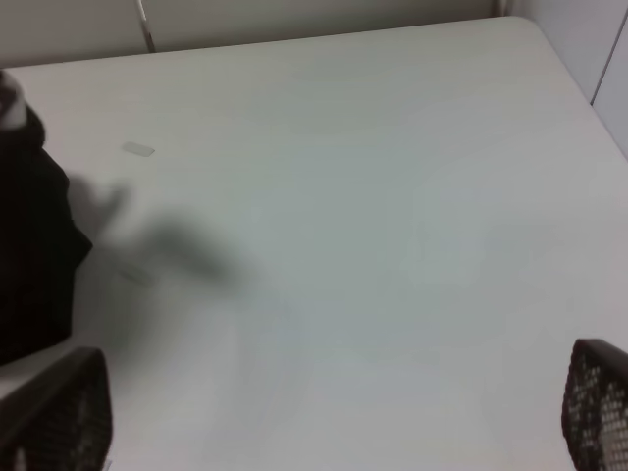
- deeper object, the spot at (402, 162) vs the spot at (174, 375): the spot at (402, 162)
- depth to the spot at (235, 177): 53.7 centimeters
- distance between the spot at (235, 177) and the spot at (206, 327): 15.7 centimeters
